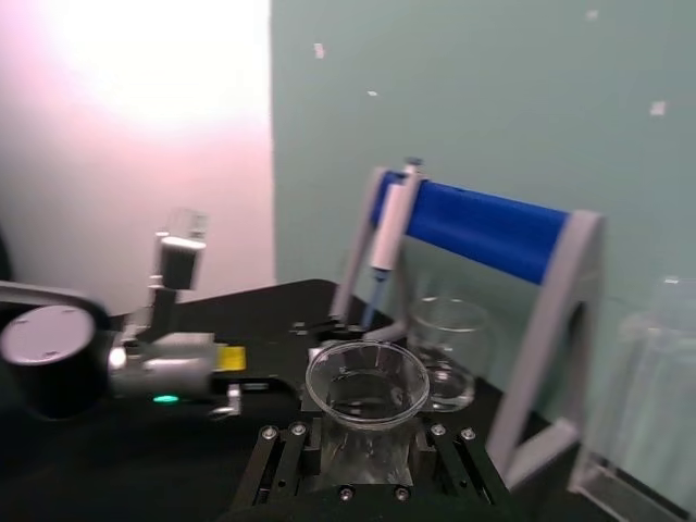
Seen from the camera, the point at (382, 111) lies at a depth of 0.70 meters.
In this image, the depth of the point at (286, 340) is roughly 0.40 meters.
The distance from the camera to the point at (29, 394) is 0.31 meters.
In this image, the depth of the point at (487, 76) is roughly 0.52 meters.
In this image, the depth of the point at (164, 65) is roughly 0.89 meters.
The direct distance between the point at (204, 92) and the point at (29, 394) works out to 0.80 meters.
